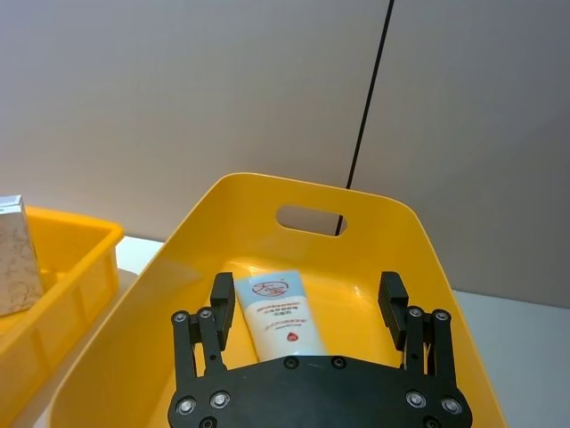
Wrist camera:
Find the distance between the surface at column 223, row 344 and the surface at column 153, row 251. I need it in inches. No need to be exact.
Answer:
12 in
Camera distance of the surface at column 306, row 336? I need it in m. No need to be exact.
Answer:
0.29 m
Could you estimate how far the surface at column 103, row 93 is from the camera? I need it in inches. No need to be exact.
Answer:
14 in
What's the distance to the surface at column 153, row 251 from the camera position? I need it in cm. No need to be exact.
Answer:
43 cm
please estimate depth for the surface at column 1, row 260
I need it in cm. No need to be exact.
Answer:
29 cm
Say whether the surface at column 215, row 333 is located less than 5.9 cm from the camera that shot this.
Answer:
nope
